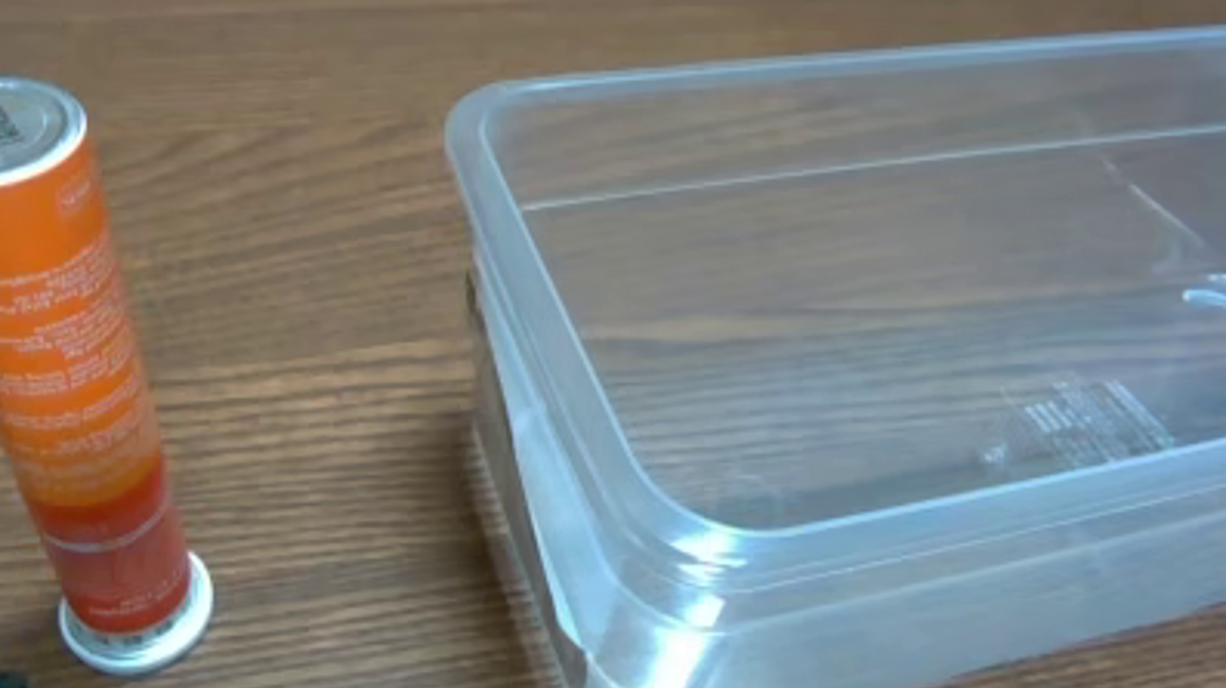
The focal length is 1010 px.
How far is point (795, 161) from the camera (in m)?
0.277
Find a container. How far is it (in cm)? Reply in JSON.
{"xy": [955, 387], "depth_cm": 31.6}
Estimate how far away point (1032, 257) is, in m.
0.337
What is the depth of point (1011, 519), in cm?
18.3
